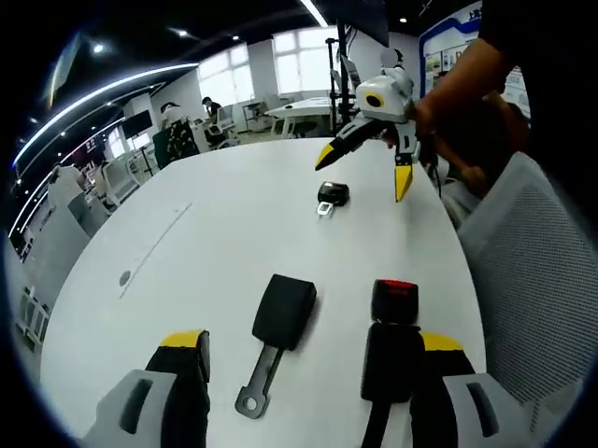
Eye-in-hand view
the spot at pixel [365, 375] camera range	134 millimetres
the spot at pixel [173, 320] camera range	207 millimetres
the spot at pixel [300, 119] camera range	2156 millimetres
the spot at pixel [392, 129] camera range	263 millimetres
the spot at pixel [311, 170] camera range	463 millimetres
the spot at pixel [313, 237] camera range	293 millimetres
